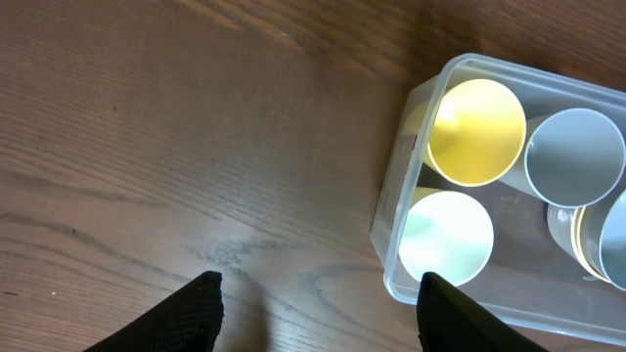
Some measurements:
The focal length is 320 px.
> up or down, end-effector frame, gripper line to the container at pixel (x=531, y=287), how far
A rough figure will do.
down: 196 mm
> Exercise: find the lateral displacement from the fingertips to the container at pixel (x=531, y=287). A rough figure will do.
right: 242 mm
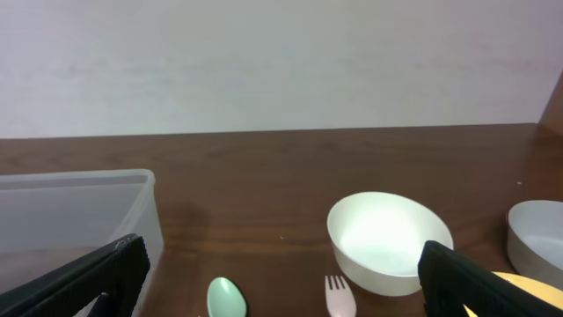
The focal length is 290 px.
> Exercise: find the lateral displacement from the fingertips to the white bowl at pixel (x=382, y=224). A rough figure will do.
right: 121 mm
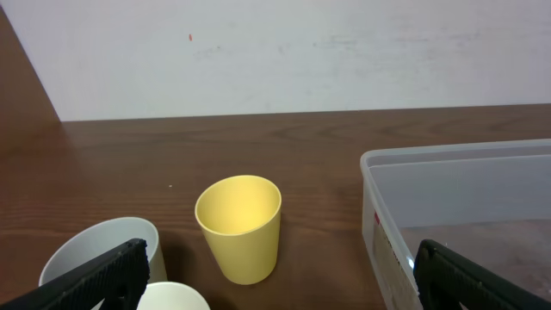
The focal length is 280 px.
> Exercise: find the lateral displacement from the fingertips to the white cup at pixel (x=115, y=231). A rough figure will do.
left: 142 mm
